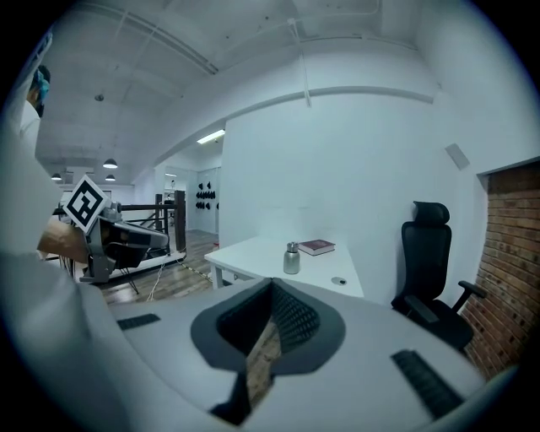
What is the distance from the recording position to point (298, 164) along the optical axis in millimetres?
1035

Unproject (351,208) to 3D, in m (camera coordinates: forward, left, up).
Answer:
(0.875, -0.597, 0.056)

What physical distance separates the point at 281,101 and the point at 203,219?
450.5 cm

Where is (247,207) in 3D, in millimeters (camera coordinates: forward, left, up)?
(1276, 254, 92)

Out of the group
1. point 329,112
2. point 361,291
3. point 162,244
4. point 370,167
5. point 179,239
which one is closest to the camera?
point 162,244

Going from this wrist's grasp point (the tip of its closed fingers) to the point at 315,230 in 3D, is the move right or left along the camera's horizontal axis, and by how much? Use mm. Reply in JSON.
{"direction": "right", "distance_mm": 352}

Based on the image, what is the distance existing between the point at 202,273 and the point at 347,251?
78.86 inches

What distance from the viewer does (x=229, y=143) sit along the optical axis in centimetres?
136.1

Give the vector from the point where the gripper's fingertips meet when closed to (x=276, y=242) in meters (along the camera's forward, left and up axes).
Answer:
(0.917, -0.037, -0.163)

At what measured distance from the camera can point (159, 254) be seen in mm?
2016

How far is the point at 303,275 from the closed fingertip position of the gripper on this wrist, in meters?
0.507

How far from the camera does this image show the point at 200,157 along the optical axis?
4.307m

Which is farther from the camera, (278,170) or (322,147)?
(278,170)

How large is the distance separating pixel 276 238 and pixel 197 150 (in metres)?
4.713

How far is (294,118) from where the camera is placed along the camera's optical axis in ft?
3.327

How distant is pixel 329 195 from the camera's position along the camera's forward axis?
37.12 inches

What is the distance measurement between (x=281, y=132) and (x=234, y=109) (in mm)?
746

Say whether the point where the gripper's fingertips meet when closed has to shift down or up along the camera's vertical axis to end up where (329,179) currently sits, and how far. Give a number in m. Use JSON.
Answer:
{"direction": "up", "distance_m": 0.344}

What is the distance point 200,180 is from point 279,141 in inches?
173.97

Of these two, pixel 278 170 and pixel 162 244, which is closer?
pixel 162 244

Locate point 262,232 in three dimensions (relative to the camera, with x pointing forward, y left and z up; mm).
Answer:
(1213, 94, -157)

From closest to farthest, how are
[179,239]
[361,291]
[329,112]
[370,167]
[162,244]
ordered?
[162,244]
[361,291]
[370,167]
[329,112]
[179,239]

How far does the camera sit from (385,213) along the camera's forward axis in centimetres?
76.5

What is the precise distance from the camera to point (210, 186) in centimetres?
416.7

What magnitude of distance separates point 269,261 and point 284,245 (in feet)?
0.915

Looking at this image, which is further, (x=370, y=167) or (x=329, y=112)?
(x=329, y=112)

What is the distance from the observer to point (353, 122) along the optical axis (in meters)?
0.808
